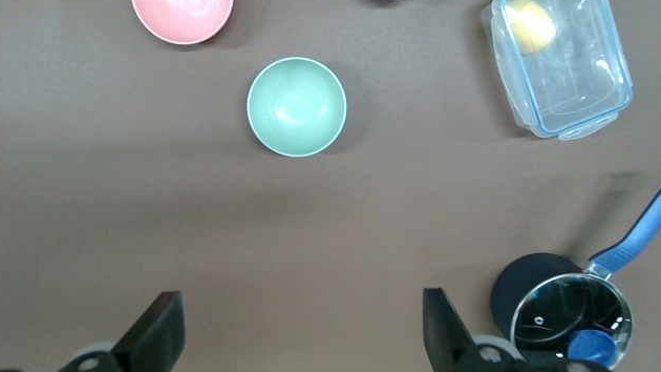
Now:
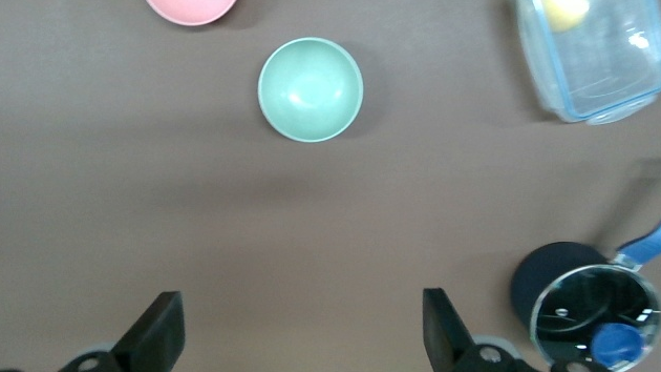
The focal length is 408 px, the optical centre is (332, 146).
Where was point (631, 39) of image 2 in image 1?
[594, 61]
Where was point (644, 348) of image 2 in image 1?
[617, 354]
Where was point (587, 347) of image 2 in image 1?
[563, 355]
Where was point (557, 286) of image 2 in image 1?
[534, 295]
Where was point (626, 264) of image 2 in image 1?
[599, 273]
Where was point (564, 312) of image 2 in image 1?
[541, 320]
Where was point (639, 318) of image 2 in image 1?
[612, 327]
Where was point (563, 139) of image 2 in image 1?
[537, 154]
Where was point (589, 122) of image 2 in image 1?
[559, 137]
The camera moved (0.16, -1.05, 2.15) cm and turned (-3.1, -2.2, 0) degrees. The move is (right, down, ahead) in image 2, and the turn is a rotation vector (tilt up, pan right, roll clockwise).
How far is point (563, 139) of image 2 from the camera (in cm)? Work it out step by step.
In image 1: (537, 154)
Lens distortion: small
Without the rotation = (537, 154) rotated by (3.1, 2.2, 0) degrees = (557, 132)
Parallax in y = 132 - 139 = -7 px, too small to triangulate
Depth by eye: about 58.3 cm
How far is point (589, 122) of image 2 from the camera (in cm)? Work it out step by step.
In image 1: (559, 137)
Lens distortion: small
Without the rotation = (559, 137) rotated by (3.1, 2.2, 0) degrees = (581, 114)
Parallax in x = 581 - 589 = -8 px, too small to triangulate
Depth by eye: about 55.9 cm
